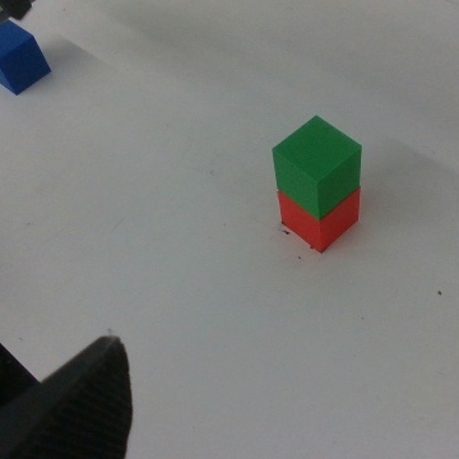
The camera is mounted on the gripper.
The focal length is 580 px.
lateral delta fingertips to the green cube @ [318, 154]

Around 2.7 cm to the right.

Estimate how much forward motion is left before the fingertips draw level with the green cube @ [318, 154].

That'd be 32.8 cm.

